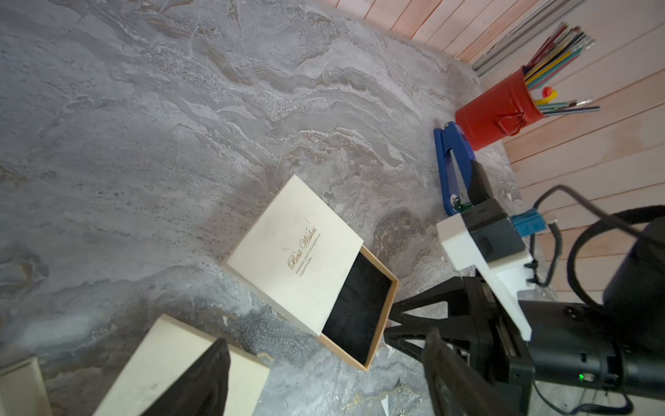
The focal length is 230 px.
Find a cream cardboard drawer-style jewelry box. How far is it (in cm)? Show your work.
Pixel: (301, 259)
Edges: (257, 219), (385, 323)
Size in the image = √((385 − 257)² + (323 − 219)²) = 165 px
True size ≈ 15.2 cm
Distance from the camera = focal length × true size / size in the image = 230 × 15.2 / 165 = 21.2 cm
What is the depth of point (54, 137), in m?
0.160
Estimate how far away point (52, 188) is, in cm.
15.4
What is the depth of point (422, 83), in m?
0.439
